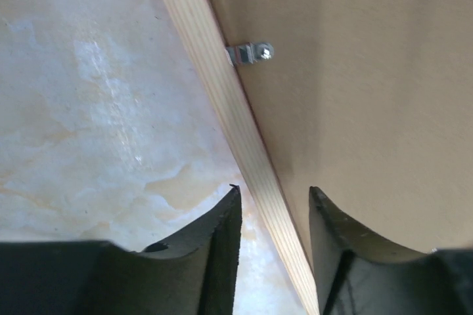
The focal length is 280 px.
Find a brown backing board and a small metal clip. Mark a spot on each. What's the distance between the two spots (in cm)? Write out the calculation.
Brown backing board: at (398, 93), depth ≈ 15.8 cm
Small metal clip: at (249, 52), depth ≈ 13.2 cm
Gap across the image ≈ 8.2 cm
Depth gap = 15.8 − 13.2 = 2.6 cm
Total distance = √(gap across the image² + depth gap²) = √(8.2² + 2.6²) = 8.6 cm
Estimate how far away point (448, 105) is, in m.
0.168
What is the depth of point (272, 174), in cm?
16.5
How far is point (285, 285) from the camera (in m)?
0.229
